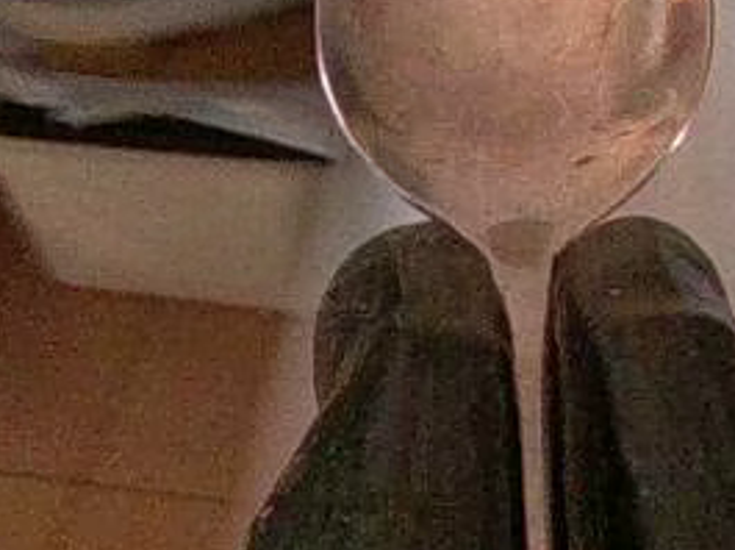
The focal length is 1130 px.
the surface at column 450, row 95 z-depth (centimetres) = 12.3
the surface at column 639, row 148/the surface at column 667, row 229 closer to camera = surface at column 667, row 229
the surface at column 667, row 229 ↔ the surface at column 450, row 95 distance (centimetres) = 3.9
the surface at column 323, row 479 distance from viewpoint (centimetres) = 6.8
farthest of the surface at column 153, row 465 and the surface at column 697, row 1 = surface at column 153, row 465
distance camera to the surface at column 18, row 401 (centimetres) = 95.2
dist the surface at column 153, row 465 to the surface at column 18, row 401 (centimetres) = 13.2
